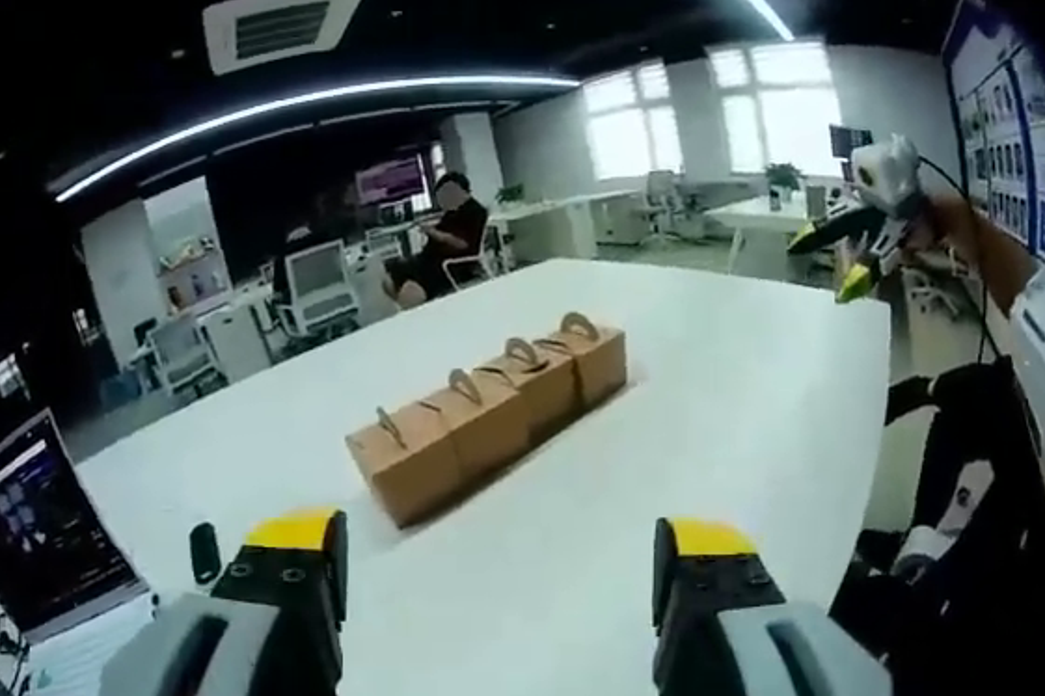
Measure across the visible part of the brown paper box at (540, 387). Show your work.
Real size ≈ 13.0 cm
Opposite edges: (505, 348), (570, 419)
Size in pixels = √((570 − 505)² + (419 − 348)²) = 96 px
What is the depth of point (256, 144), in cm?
380.7
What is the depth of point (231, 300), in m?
3.038
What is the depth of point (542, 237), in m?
4.446
